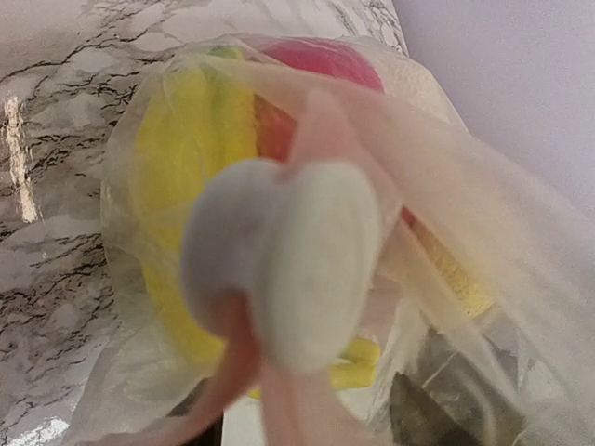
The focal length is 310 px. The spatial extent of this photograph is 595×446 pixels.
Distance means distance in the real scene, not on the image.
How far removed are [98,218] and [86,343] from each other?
2.18 inches

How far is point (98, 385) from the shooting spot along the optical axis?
0.109 m

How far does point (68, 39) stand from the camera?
0.100 m

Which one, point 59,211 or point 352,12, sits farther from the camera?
point 352,12

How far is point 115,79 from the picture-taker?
0.121 metres

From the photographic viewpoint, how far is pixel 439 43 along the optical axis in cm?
44.0

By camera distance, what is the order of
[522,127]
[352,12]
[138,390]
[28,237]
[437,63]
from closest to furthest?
[28,237], [138,390], [352,12], [522,127], [437,63]

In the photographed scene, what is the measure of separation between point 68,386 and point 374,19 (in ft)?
1.574

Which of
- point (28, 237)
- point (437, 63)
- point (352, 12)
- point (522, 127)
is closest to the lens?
point (28, 237)

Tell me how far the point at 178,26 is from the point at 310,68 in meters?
0.092

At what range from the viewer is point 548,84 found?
0.352 metres

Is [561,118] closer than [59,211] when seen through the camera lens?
No

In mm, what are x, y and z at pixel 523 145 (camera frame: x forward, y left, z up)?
(409, -357, 136)

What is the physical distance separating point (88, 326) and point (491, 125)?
0.558m

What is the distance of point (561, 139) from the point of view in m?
0.367

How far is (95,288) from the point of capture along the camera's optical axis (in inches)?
4.52

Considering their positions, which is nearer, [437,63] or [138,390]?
[138,390]

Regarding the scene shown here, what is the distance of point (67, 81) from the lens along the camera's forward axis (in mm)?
103

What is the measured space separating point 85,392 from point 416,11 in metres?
0.642

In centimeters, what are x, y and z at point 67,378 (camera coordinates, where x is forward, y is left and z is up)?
(9.9, 10.2, -6.5)

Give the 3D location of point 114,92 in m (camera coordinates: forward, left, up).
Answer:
(0.122, 0.090, 0.065)

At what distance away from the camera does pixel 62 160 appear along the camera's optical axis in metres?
0.105

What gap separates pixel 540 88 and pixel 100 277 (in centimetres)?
58.0
